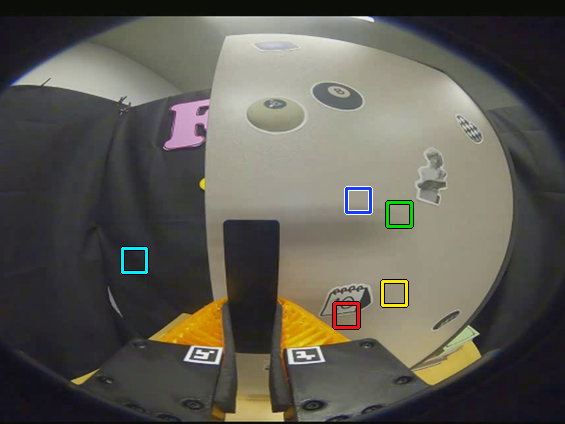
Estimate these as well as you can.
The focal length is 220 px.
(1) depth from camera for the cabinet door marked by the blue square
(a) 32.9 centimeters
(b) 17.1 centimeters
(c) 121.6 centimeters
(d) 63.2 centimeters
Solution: (b)
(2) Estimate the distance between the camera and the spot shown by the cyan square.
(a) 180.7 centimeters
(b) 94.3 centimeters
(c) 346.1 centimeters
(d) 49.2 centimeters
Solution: (d)
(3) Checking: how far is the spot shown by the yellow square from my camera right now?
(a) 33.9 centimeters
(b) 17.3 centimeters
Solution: (b)
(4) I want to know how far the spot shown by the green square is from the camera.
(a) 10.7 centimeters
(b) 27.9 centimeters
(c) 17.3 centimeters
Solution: (c)
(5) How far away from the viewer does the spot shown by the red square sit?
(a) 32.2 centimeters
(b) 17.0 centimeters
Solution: (b)
